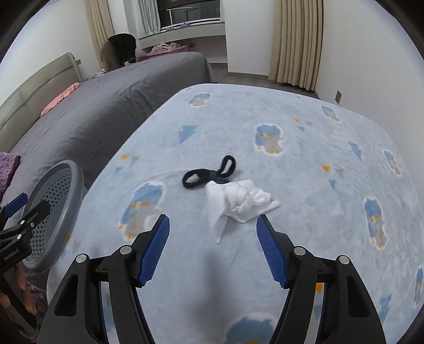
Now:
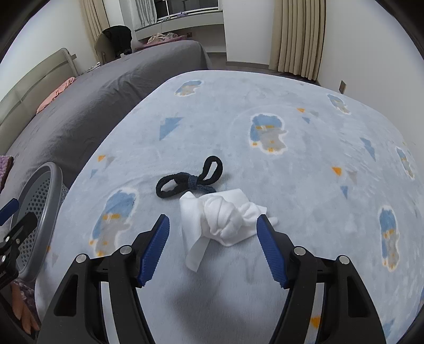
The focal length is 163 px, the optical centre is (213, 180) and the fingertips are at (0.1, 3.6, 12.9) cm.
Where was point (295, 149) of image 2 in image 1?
[292, 152]
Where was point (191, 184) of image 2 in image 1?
[212, 176]
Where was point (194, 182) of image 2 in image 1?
[214, 175]
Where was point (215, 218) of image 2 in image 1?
[234, 196]
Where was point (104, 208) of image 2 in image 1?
[132, 198]
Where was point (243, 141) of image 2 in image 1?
[250, 146]
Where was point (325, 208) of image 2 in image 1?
[317, 196]
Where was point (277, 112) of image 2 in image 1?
[277, 123]
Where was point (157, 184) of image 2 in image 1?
[183, 177]
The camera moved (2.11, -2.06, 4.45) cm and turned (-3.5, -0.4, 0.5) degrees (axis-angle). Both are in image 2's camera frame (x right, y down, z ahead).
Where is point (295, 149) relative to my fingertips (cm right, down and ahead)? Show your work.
Same point in image 1: (292, 152)
Lens distortion: too large to triangulate
Depth by eye ≈ 18.5 cm
Right of the camera ≈ 10.5 cm
Down from the camera ≈ -4.0 cm
Offset = (right, down, depth) - fingertips = (10.5, -4.0, 18.5) - (0.1, 3.6, 12.9) = (10.4, -7.6, 5.6) cm
Between the fingers? no
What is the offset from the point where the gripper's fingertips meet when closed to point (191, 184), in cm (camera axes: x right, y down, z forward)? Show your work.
Same point in image 1: (212, 176)
Lens distortion: small
Without the rotation = (212, 176) rotated by (3.5, 0.4, -0.5) degrees = (213, 166)
Disparity in x = 213 - 191 = 22 px
Pixels from centre = 213 - 213 = 0 px
Depth = (focal length · move right - pixels from centre · move ahead) / disparity = (163 · 2.11 - 0 · 4.45) / 22 = (343.93 - 0) / 22 = 343.93 / 22 = 15.6 cm
Right of the camera = (x - centre x) · depth / focal length = (191 - 213) · 15.6 / 163 = -2.1 cm
Down from the camera = (y - centre y) · depth / focal length = (184 - 180) · 15.6 / 163 = 0.4 cm
Offset = (right, down, depth) - fingertips = (-2.1, 0.4, 15.6) - (0.1, 3.6, 12.9) = (-2.2, -3.2, 2.7) cm
Between the fingers? no
